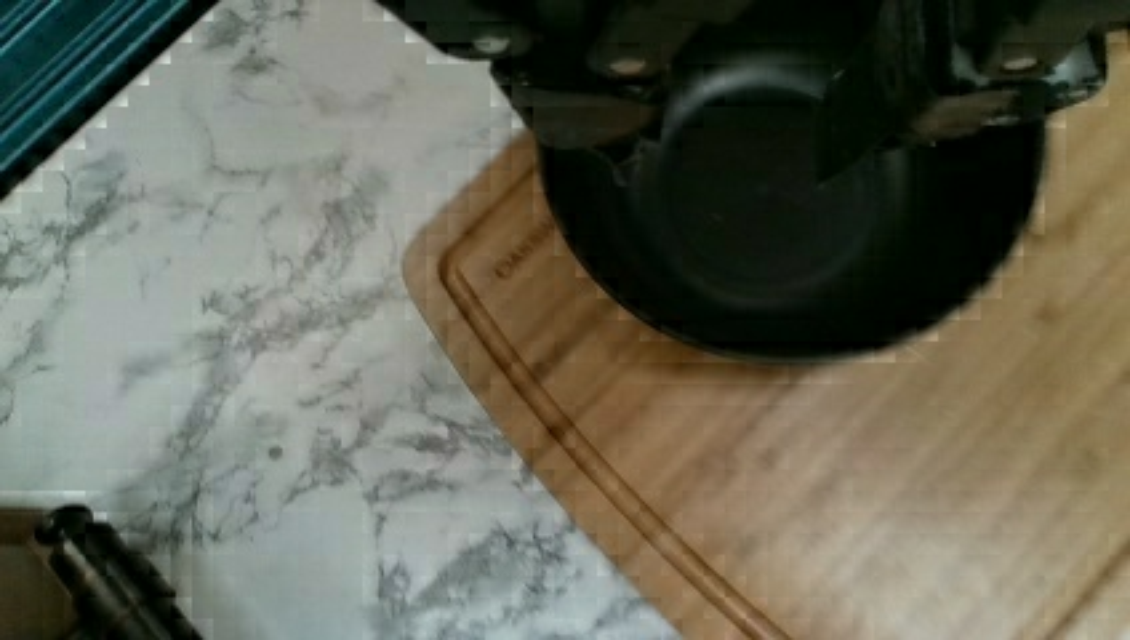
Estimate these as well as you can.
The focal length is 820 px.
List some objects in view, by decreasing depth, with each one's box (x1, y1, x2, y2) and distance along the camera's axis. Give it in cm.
teal ridged object: [0, 0, 219, 200], 41.8 cm
black bowl: [541, 48, 1045, 363], 33.7 cm
wooden cutting board: [405, 43, 1130, 640], 30.6 cm

